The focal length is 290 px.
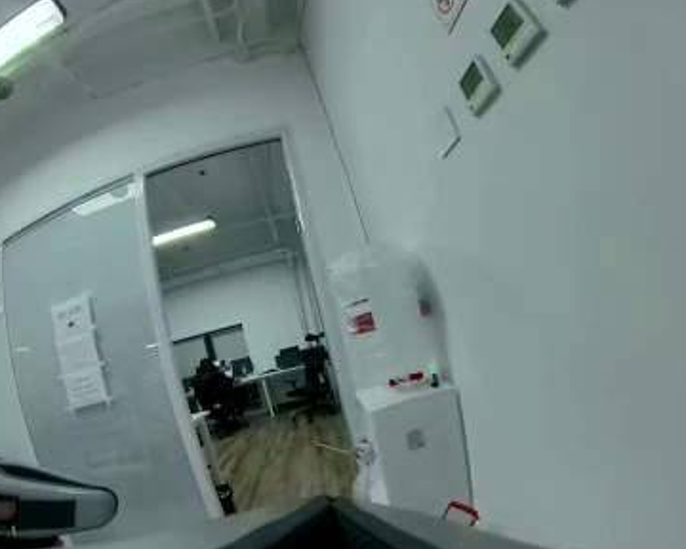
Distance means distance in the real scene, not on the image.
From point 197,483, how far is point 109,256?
147.7cm

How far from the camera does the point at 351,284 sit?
0.893 m

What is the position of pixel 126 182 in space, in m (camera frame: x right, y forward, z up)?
(-1.354, 1.626, 0.669)

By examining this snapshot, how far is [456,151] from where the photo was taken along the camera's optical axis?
643mm

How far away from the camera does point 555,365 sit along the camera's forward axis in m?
0.427

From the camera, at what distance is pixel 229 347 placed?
4.415 m

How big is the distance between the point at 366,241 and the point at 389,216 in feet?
1.209

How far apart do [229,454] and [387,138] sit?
138.03 inches

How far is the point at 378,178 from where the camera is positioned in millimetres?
1167

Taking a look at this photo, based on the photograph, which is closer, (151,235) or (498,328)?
(498,328)

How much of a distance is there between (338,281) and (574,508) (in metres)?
0.837

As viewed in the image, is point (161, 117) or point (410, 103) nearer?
point (410, 103)

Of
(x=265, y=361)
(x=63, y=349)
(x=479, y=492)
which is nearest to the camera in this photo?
(x=479, y=492)

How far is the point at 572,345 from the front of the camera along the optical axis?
391mm

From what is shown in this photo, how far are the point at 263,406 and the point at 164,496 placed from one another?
3.403 m

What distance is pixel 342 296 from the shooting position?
0.938 m

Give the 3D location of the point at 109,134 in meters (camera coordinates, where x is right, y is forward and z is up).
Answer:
(-1.594, 1.705, 1.097)

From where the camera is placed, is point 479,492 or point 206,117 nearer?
point 479,492

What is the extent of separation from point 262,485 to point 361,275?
215.2 centimetres

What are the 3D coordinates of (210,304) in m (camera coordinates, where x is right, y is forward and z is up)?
(-2.198, 4.529, -0.416)

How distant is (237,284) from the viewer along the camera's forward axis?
4667 mm

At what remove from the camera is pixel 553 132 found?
0.384m

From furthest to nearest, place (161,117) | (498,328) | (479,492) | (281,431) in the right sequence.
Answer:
(281,431)
(161,117)
(479,492)
(498,328)
